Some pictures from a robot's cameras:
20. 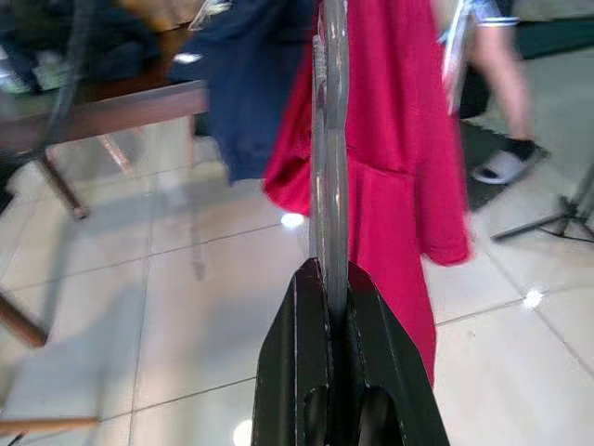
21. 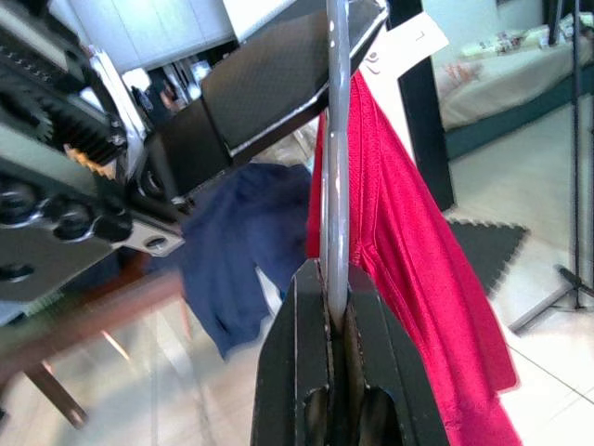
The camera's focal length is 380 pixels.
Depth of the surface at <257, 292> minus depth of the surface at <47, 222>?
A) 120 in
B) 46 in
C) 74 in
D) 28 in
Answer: D) 28 in
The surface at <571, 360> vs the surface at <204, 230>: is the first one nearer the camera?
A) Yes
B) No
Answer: B) No
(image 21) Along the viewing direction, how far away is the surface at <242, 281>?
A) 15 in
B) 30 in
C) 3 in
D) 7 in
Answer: B) 30 in
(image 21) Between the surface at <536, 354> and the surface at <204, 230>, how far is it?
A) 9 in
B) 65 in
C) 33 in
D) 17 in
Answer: C) 33 in
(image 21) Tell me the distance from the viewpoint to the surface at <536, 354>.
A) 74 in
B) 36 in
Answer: B) 36 in
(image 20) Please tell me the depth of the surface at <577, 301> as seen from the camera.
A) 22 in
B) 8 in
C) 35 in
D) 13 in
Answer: C) 35 in
